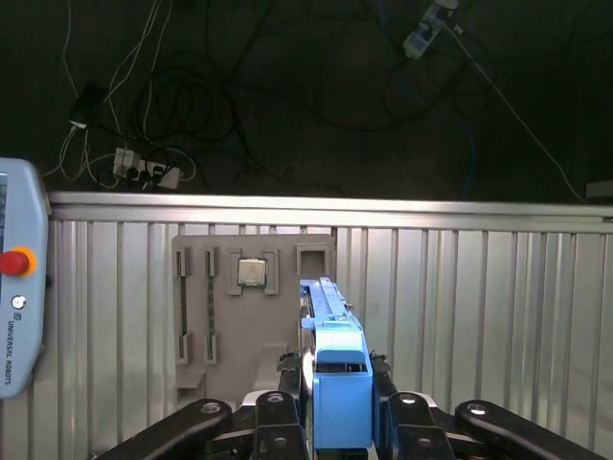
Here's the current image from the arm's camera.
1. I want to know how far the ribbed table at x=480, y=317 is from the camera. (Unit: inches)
Approximately 19.7 in.
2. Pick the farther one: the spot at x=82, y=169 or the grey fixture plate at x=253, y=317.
The spot at x=82, y=169 sits farther back.
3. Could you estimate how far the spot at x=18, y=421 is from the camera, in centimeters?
Roughly 50.0 cm.
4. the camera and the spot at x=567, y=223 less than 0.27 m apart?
no
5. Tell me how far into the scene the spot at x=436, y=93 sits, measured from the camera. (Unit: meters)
That's 1.300 m.
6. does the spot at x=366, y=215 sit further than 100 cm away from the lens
no
